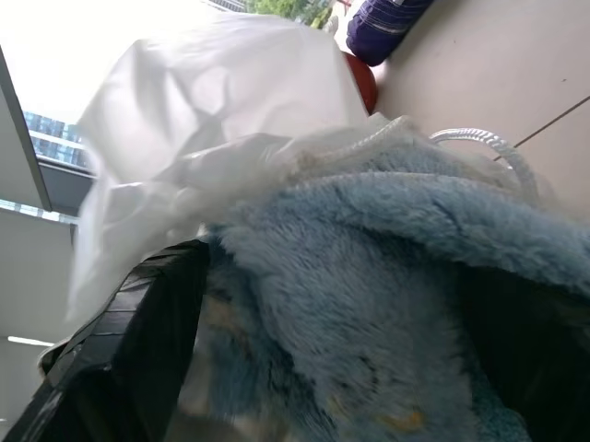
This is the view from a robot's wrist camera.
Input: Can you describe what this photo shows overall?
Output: A fuzzy blue cloth fills much of the foreground, with dark gripper parts at the lower edges and a white plastic bag beside it. A pale surface with a dark seam is at the upper right, along with part of a purple item. Bright windows show a building and some greenery outside, and the view is tilted.
Input: Compare the depth of the spot at column 550, row 293 and the spot at column 224, row 415. Which is farther? Return JSON.
Output: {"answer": "spot at column 224, row 415"}
Input: From the camera, how far is the small fuzzy light-blue towel located at column 370, row 276 (centimetres)? A rough figure will do. Return JSON.
Output: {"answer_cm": 8}
Input: From where this photo was taken, how far away is the spot at column 100, row 330 (centimetres)? A rough figure will do. Return JSON.
Output: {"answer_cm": 6}
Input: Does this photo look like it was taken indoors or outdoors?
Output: Indoors, near a window
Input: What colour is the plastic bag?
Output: White
Input: Please determine whether the spot at column 510, row 308 is closer to the camera than the spot at column 244, row 199. Return JSON.
Output: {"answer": true}
